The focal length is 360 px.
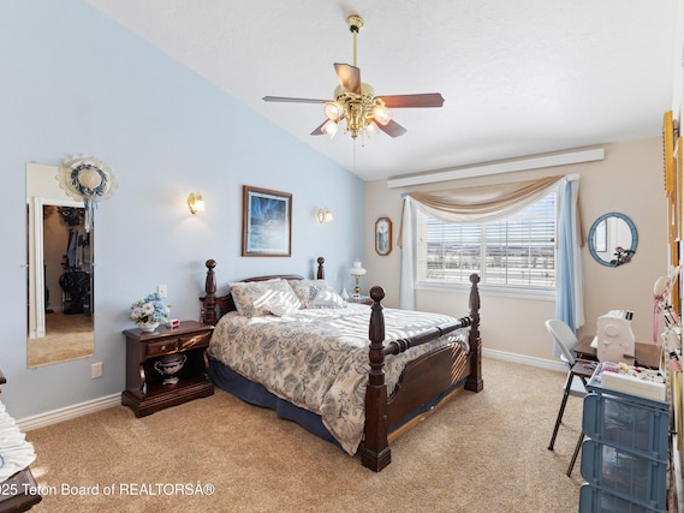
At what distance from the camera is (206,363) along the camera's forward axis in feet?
11.2

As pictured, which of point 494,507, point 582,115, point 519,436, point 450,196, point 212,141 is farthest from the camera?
point 450,196

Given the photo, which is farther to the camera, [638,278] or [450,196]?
[450,196]

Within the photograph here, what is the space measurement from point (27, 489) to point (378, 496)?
163 cm

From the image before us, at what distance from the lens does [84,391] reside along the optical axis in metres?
3.03

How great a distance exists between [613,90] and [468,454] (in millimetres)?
2951

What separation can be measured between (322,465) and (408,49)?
2924mm

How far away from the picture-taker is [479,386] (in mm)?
3324

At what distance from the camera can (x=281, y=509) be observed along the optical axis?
1881 millimetres

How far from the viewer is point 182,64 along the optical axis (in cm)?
350

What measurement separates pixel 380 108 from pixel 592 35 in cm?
144

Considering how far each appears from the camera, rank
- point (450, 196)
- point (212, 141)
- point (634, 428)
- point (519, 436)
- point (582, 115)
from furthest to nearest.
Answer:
point (450, 196) → point (212, 141) → point (582, 115) → point (519, 436) → point (634, 428)

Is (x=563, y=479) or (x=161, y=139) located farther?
(x=161, y=139)

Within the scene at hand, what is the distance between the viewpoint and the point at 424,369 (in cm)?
267

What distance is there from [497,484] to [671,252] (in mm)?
1778

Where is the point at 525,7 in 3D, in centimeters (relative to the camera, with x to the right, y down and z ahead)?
(111, -150, 215)

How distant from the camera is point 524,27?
228cm

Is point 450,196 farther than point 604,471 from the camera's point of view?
Yes

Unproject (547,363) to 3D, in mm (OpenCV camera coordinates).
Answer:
(2268, 1179, 3916)

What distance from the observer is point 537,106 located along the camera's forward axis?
311cm

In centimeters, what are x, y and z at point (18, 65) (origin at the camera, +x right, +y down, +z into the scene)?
(-229, -136, 270)

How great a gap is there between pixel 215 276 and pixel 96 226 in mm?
1133

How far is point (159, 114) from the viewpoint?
338cm
